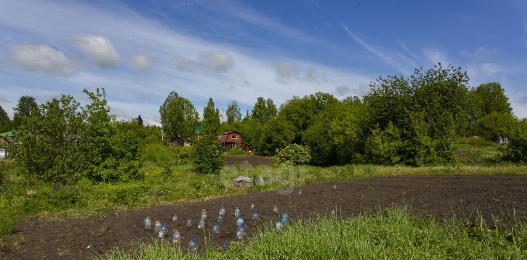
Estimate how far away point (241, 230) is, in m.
4.941
